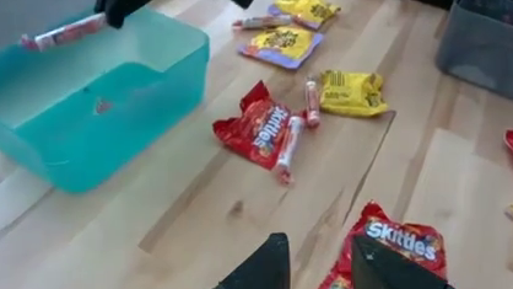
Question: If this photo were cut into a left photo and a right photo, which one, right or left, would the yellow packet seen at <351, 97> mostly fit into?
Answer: right

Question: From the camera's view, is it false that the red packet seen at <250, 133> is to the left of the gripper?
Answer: no

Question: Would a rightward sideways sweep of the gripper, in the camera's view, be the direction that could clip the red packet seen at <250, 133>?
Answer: no

